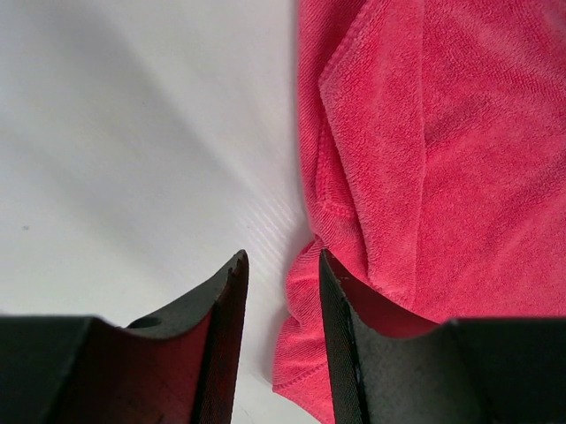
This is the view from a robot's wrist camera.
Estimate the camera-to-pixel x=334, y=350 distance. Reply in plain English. The camera is separated from pixel x=334, y=350 by 4.0 in.
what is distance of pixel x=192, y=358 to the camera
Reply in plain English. From where the picture was taken, pixel x=192, y=358 is about 2.4 in away.
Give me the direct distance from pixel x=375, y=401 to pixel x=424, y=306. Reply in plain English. A straight line from pixel x=375, y=401 to pixel x=424, y=306 would be 8.2 in long.
